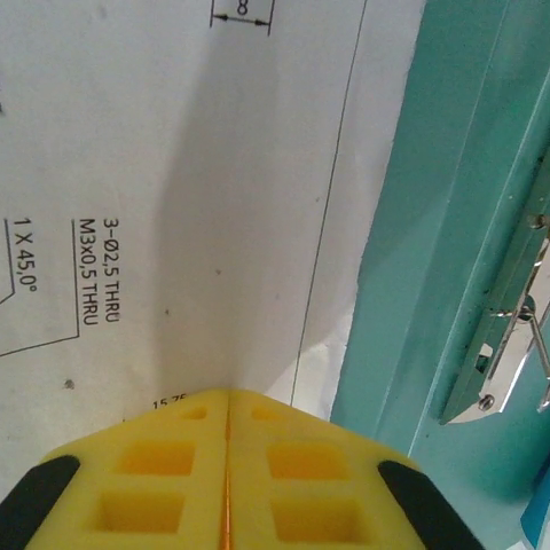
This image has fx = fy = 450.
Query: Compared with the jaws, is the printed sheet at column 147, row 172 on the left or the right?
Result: Left.
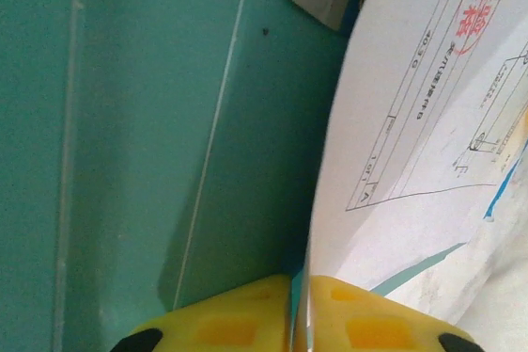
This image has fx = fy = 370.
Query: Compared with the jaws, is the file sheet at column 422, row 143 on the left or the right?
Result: Right.
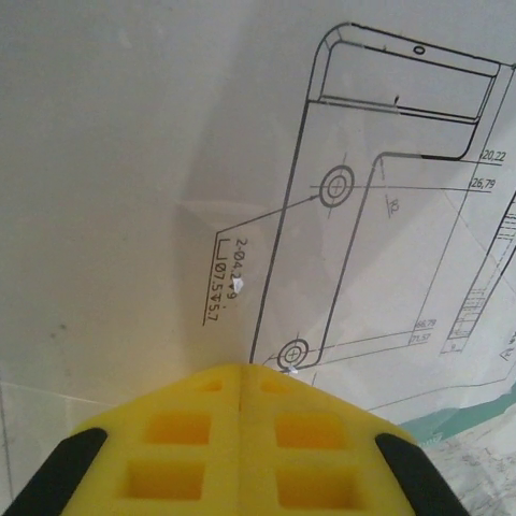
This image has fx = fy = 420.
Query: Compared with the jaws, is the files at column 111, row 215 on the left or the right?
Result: Left.
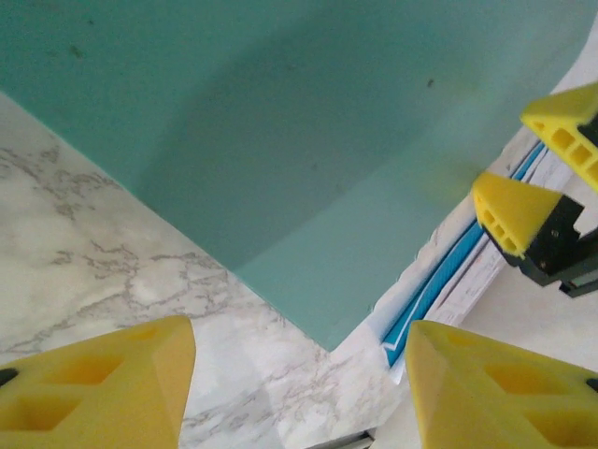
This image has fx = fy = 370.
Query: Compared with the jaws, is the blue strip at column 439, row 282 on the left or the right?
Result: Right.
